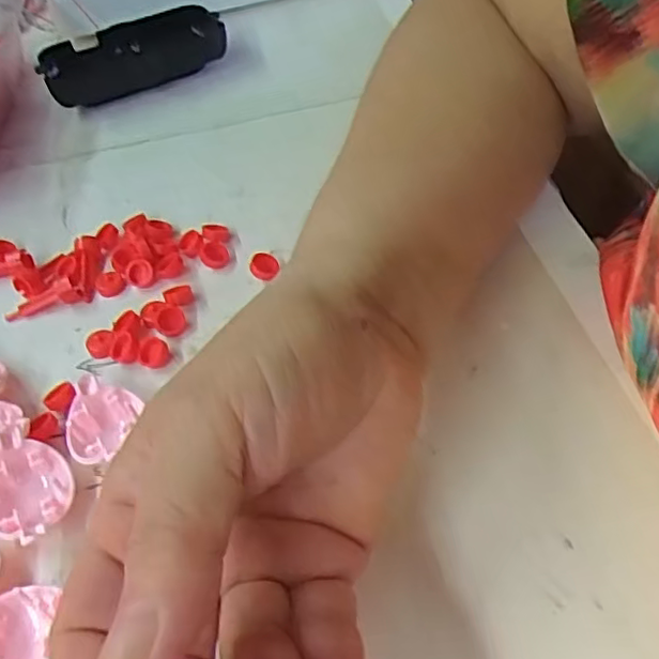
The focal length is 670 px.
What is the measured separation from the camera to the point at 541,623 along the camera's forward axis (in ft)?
0.630

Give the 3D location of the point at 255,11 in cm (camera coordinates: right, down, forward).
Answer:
(-5.3, -22.7, 47.6)

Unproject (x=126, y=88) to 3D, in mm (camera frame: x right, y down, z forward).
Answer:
(-125, -149, 411)

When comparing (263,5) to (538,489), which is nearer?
(538,489)

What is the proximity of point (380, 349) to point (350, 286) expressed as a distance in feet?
0.062

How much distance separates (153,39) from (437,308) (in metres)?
0.316

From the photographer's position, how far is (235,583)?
6.68 inches

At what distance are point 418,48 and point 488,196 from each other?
69 mm

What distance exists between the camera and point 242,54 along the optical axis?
0.431 meters

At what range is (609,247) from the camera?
0.905 feet

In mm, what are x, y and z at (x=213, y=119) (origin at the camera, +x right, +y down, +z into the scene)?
(-68, -123, 389)

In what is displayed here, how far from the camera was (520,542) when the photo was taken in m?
0.208

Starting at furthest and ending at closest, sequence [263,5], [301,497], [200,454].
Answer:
1. [263,5]
2. [301,497]
3. [200,454]

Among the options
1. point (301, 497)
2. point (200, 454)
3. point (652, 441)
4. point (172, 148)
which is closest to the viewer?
point (200, 454)

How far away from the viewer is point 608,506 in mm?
214

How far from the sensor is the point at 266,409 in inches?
5.96

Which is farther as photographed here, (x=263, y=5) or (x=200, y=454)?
(x=263, y=5)

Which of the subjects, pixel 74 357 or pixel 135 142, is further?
pixel 135 142

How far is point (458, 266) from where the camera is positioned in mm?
228

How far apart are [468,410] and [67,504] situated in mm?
144

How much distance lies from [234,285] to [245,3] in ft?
0.908

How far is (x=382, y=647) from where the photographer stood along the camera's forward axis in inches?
7.43

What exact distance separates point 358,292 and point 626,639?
123 millimetres
